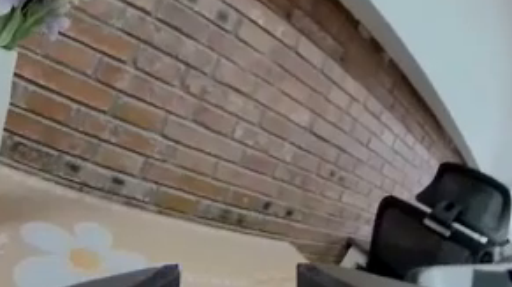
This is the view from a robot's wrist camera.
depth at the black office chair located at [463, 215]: 27 inches
